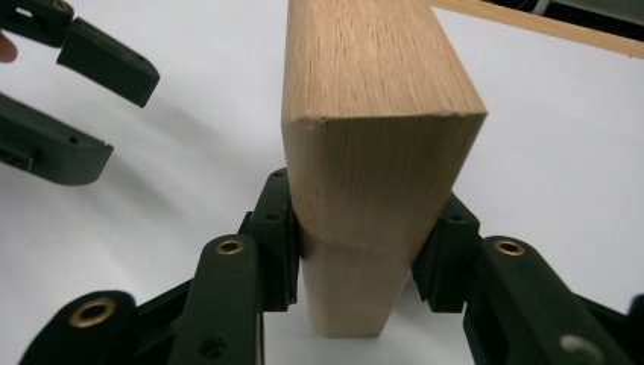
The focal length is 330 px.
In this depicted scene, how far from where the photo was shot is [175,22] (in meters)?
0.304

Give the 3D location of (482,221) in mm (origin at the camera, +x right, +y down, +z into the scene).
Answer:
(87, 21, 178)

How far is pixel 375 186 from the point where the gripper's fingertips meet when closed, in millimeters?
50

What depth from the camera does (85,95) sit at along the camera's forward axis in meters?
0.240

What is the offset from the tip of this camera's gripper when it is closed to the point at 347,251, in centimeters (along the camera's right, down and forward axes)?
(-0.3, 1.0, -3.4)

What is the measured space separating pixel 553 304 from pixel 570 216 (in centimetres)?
16.0

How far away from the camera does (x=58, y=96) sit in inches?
9.40

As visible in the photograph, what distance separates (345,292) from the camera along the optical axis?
0.304ft

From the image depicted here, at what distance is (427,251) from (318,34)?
0.055m

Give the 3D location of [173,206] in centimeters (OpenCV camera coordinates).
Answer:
(-8.3, 1.3, 18.5)

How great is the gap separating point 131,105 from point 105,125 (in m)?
0.023

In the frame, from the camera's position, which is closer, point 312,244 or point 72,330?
point 72,330

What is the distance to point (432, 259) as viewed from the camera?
79 millimetres

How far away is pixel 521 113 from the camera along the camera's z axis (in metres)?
0.232

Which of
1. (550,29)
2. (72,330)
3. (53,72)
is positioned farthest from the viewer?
(550,29)

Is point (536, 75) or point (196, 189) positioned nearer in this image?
point (196, 189)

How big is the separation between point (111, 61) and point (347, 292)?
0.491 ft

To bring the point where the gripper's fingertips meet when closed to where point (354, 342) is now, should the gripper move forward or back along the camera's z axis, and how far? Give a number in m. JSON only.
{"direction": "forward", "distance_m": 0.030}

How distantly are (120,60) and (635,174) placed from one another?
0.963ft

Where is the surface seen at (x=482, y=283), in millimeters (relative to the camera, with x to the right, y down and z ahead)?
(34, 22, 70)

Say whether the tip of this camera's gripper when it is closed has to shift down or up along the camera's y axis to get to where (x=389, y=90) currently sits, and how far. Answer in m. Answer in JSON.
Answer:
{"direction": "up", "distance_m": 0.022}

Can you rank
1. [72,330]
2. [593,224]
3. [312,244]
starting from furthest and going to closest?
[593,224] → [312,244] → [72,330]

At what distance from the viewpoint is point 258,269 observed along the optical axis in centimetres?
6.6

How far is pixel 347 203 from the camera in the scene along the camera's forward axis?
0.066 m

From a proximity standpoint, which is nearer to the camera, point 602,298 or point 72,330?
point 72,330

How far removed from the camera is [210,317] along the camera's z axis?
5.3cm

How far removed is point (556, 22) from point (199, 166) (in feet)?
1.157
